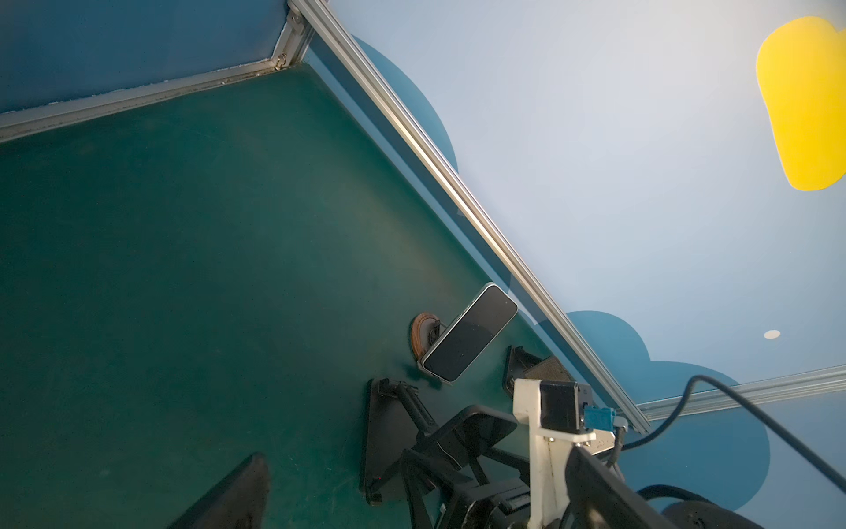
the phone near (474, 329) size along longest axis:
0.145 m
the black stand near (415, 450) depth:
0.256 m
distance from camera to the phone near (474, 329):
0.397 m
